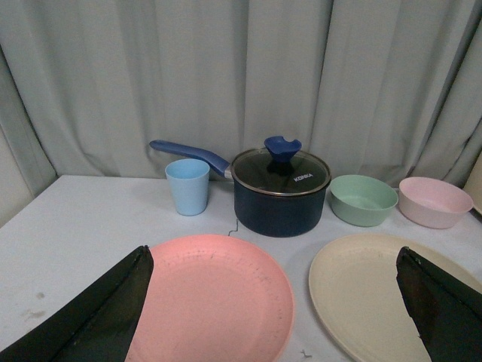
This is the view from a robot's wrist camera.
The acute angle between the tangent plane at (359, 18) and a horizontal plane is 84 deg.
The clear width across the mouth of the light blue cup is 7.1 cm.
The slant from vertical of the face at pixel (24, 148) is 2 deg.
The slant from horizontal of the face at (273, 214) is 84 deg.
